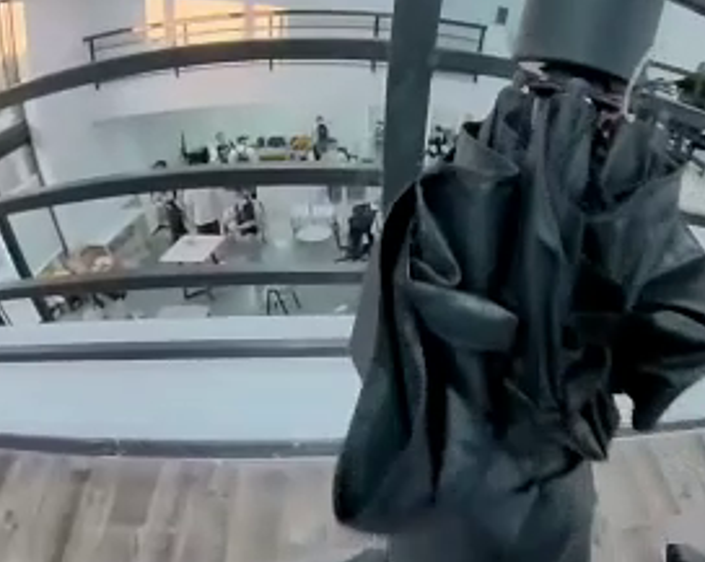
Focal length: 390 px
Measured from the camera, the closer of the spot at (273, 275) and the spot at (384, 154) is the spot at (384, 154).
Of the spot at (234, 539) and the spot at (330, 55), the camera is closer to the spot at (330, 55).
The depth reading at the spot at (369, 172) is 24.8 in.
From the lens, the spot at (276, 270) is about 28.7 in away.
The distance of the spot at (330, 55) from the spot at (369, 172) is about 6.9 in.
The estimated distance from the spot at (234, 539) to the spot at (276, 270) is 22.7 in.
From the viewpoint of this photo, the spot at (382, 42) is 20.8 in away.
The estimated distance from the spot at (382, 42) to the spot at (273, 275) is 15.8 in.
